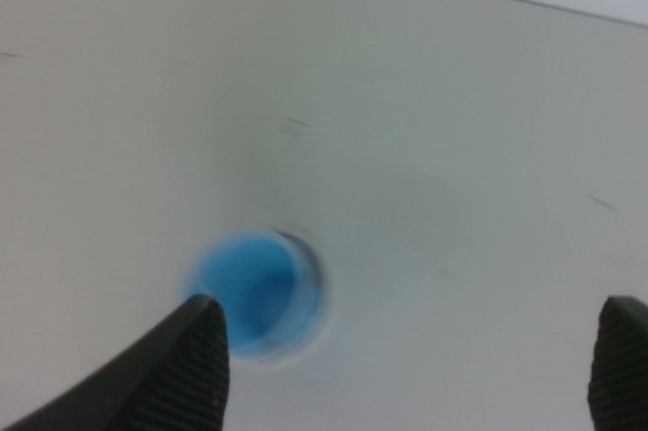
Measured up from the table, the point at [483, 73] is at 0.0 cm.
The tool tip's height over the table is 31.5 cm.
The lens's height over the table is 43.8 cm.
